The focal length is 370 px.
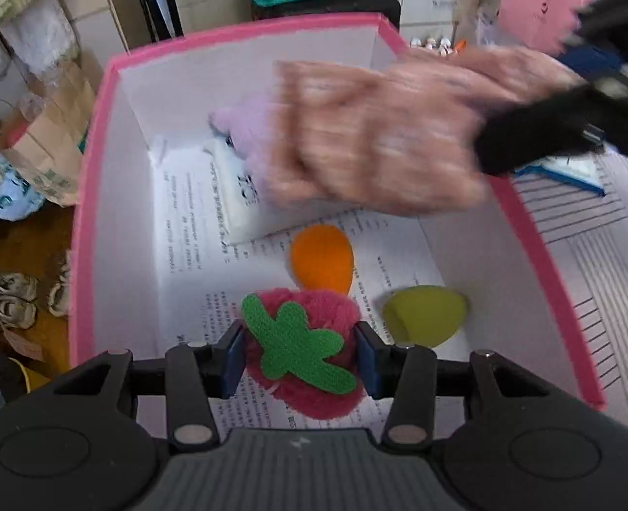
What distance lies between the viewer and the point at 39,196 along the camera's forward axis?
806mm

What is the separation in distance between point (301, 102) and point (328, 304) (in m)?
0.082

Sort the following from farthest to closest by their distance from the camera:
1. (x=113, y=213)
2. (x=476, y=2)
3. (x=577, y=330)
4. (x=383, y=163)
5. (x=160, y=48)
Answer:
(x=476, y=2)
(x=160, y=48)
(x=113, y=213)
(x=577, y=330)
(x=383, y=163)

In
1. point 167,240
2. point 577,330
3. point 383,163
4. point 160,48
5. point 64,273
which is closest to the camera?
point 383,163

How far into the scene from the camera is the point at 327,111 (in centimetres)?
9.2

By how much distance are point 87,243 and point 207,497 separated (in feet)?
0.445

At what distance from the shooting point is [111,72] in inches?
7.50

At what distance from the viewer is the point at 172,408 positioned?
68 millimetres

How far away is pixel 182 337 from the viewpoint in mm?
216

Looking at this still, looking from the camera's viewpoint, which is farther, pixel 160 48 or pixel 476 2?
pixel 476 2

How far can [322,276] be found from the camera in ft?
0.695

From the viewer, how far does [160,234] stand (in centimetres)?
24.9

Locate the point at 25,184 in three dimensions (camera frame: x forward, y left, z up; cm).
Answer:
(74.7, 78.3, 18.8)

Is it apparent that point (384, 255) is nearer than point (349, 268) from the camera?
No

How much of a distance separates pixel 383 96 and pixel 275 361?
9.9 cm

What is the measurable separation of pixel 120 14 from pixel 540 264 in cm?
112.5

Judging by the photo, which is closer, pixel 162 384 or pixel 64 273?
pixel 162 384

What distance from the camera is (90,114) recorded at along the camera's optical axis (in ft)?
2.524

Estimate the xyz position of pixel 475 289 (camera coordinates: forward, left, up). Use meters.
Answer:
(0.197, -0.094, -0.020)

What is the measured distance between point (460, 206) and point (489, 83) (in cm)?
3.3

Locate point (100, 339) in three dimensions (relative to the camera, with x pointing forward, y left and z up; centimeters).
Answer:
(13.2, 9.0, -3.6)

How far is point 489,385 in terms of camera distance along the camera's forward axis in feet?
0.247

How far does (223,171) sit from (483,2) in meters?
1.231
